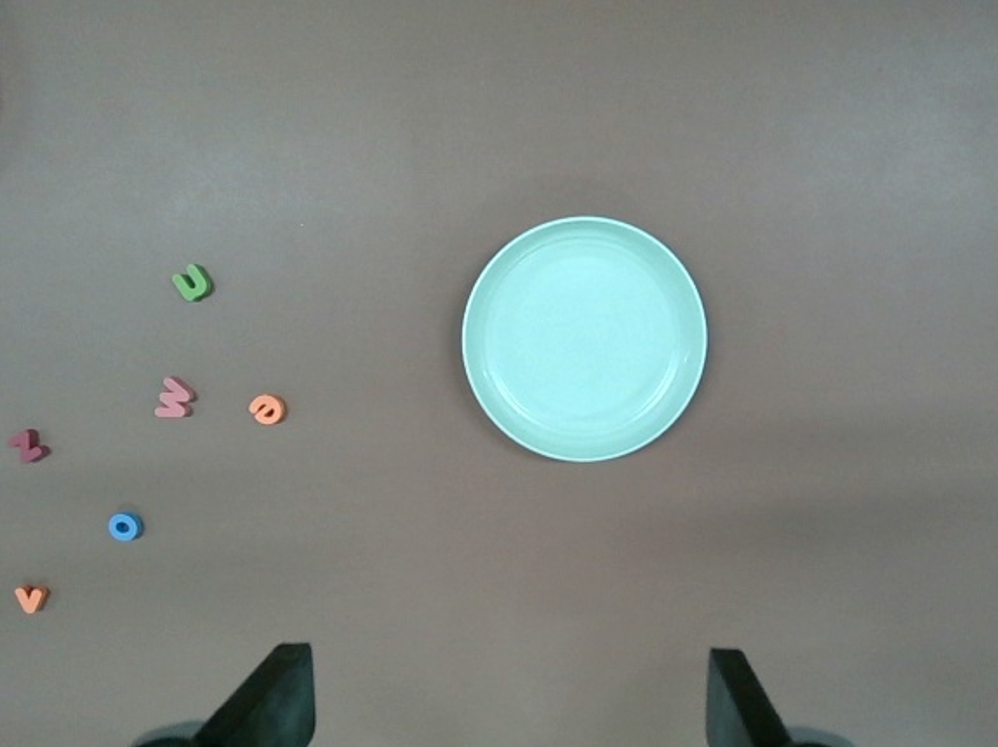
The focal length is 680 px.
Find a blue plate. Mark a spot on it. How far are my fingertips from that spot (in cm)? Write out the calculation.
Where the fingertips would meet: pixel (516, 664), depth ≈ 16.4 cm
Blue plate: pixel (585, 325), depth ≈ 55.9 cm
Forward = object depth − fingertip depth = 55.9 − 16.4 = 39.5 cm
Right of the fingertips ≈ 3.1 cm
Down from the fingertips ≈ -13.8 cm
Total distance = √(forward² + right² + down²) = √(39.5² + 3.1² + (-13.8)²) = 42.0 cm
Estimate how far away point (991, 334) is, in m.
0.572
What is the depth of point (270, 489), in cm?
59.1
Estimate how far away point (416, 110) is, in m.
0.527
